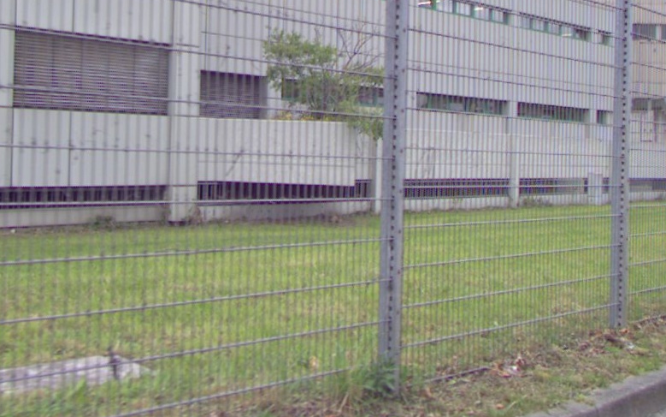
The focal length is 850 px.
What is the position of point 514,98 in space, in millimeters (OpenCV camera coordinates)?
(8108, -4879, 39620)

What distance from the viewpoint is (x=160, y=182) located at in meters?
19.9

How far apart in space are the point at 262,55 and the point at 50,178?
15177 millimetres

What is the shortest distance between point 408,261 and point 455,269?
51 cm

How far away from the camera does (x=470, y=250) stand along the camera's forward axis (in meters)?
9.87

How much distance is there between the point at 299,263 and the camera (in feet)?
26.5

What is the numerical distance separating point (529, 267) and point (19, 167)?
40.2ft

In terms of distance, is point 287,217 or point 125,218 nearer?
point 125,218

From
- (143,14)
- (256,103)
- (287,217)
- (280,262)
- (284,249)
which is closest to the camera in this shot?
(256,103)

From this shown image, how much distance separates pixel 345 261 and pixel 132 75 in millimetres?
12450

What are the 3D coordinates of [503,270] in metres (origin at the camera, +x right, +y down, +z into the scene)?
(1.56, 0.54, 8.28)

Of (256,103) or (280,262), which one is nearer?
(256,103)

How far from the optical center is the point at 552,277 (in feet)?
26.7

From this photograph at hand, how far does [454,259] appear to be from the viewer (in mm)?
8728

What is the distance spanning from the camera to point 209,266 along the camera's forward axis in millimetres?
7609

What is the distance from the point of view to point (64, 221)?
59.8 feet

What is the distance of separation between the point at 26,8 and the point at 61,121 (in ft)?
7.95

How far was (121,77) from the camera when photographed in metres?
19.0

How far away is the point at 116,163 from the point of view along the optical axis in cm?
1891

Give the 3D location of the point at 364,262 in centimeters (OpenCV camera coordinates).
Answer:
(27, 49, 832)

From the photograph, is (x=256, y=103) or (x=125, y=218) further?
(x=125, y=218)

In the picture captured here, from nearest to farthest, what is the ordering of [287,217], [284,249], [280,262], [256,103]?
[256,103]
[280,262]
[284,249]
[287,217]

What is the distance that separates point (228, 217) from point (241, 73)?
7.93 meters
